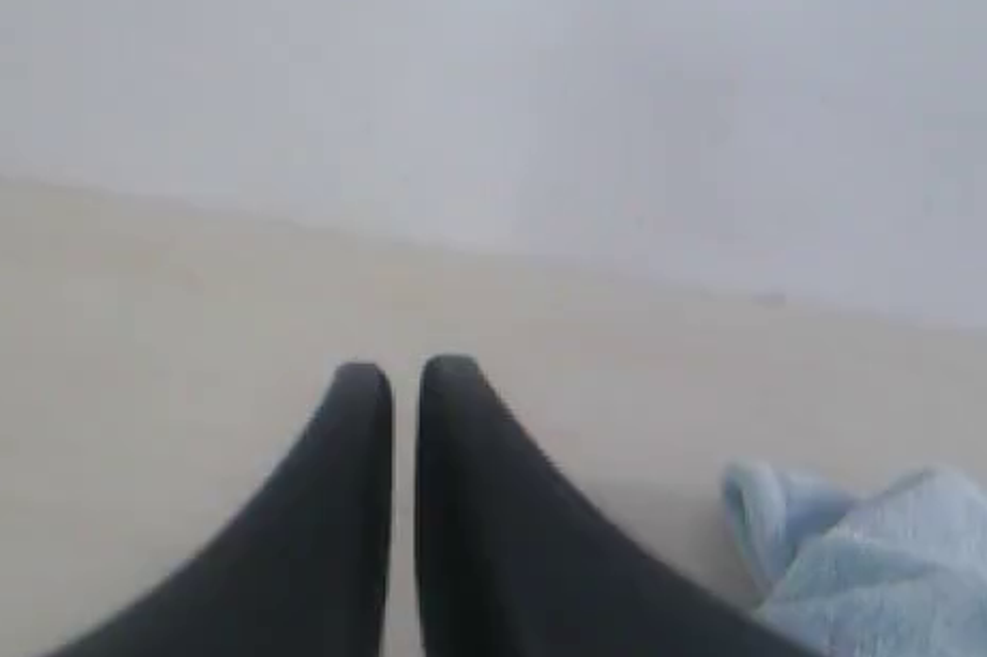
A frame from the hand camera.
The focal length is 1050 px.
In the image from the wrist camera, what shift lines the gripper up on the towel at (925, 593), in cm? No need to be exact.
right: 18, down: 18
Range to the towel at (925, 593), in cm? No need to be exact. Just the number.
37
